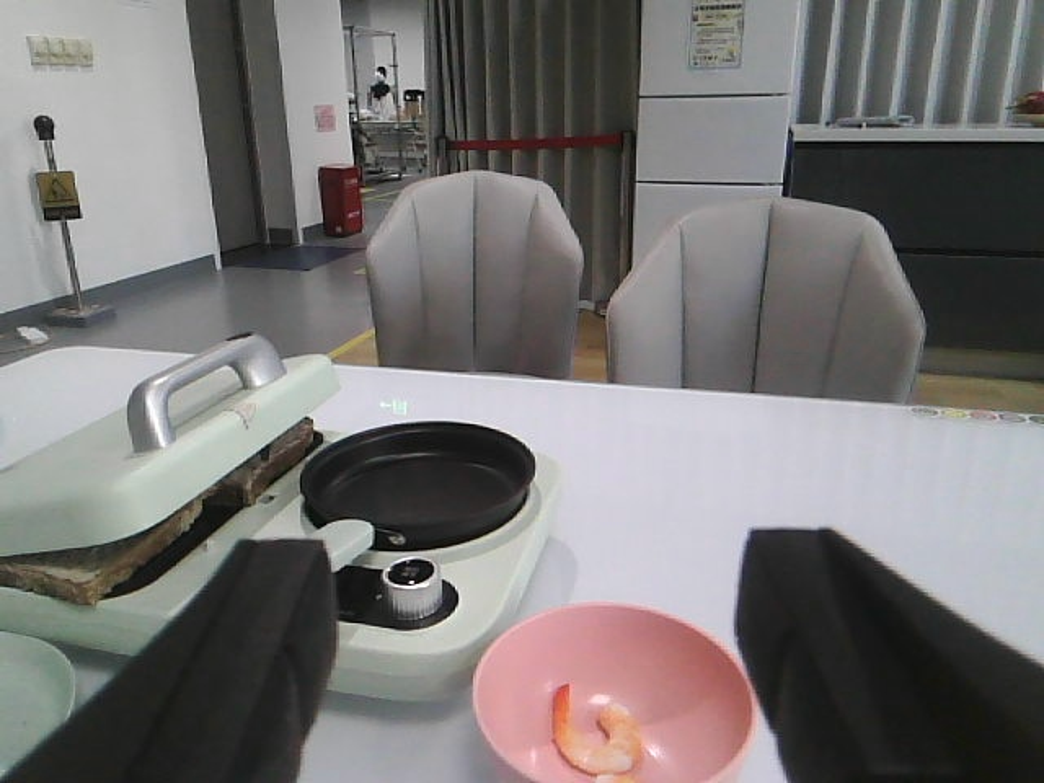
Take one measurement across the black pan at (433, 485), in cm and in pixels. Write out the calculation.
Real span ≈ 15.4 cm
Opposite edges: (300, 486), (527, 486)
Apparent span = 527 - 300 = 227 px
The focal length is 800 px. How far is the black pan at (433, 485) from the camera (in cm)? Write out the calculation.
Distance = focal length · real span / apparent span = 800 · 15.4 / 227 = 54.3 cm
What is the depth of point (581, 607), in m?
0.44
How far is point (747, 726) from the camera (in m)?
0.36
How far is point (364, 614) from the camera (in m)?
0.43
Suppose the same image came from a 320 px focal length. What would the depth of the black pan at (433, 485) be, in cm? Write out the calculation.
Distance = focal length · real span / apparent span = 320 · 15.4 / 227 = 21.7 cm
